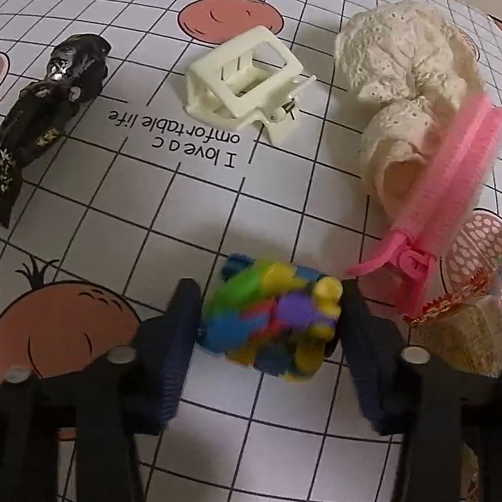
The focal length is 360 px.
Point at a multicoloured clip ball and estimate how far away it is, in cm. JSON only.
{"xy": [270, 318], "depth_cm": 9.6}
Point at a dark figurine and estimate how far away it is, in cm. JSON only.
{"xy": [45, 104], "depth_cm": 12.4}
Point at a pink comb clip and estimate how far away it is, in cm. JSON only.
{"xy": [425, 227], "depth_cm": 12.7}
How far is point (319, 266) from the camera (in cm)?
14.5
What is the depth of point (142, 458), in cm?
9.6
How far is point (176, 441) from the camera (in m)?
0.10
